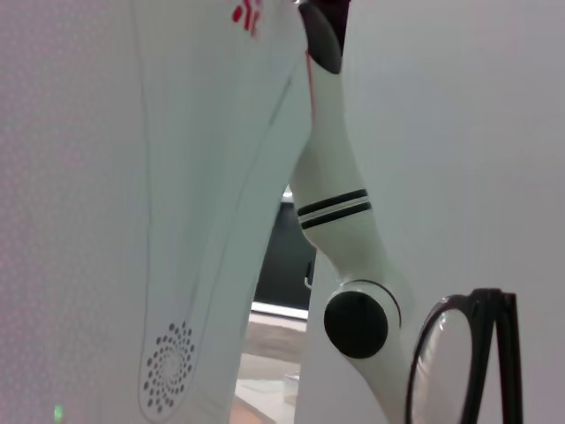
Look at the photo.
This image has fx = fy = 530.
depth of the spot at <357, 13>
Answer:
Depth: 73.2 cm.
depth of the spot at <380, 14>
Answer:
Depth: 72.2 cm.
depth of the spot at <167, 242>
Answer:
Depth: 22.6 cm.
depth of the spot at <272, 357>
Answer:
Depth: 263.0 cm.
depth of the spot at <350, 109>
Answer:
Depth: 72.0 cm.
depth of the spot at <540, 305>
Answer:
Depth: 63.6 cm.
